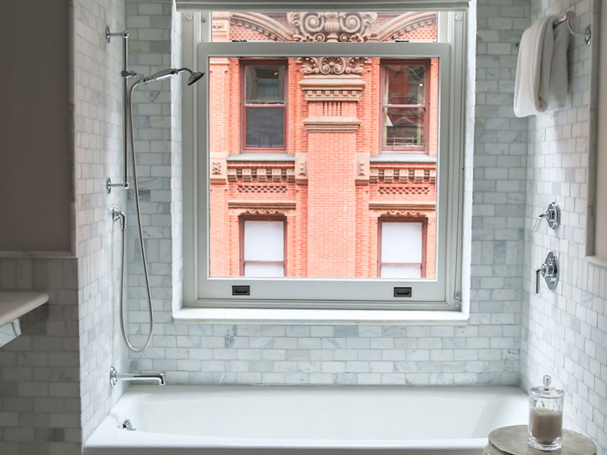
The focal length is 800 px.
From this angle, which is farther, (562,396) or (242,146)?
(242,146)

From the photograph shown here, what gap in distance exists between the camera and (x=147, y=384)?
12.1 ft

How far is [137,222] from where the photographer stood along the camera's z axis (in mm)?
3623

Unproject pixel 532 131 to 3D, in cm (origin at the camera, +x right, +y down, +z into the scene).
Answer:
(102, -42, 355)

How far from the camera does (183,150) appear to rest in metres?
3.87

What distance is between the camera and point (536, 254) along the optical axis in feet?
11.3

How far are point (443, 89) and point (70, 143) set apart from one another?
6.00ft

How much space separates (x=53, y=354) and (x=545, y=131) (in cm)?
217

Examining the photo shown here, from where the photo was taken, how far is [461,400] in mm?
3533

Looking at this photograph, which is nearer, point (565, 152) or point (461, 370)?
point (565, 152)

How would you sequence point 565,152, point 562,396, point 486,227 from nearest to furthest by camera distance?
point 562,396 → point 565,152 → point 486,227

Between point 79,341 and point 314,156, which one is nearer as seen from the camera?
point 79,341

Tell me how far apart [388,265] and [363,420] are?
80cm

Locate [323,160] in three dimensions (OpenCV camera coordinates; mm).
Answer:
(98, -324, 3859)

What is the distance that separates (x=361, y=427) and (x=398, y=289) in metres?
0.73

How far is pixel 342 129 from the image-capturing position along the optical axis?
12.6 ft

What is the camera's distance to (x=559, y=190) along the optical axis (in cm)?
317

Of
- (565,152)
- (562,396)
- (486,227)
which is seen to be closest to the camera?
(562,396)

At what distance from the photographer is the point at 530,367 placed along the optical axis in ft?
11.6

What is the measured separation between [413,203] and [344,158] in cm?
40

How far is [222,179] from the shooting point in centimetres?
391

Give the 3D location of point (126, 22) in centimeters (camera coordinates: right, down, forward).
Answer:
(-81, -93, 365)

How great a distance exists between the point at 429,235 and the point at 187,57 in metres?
1.46
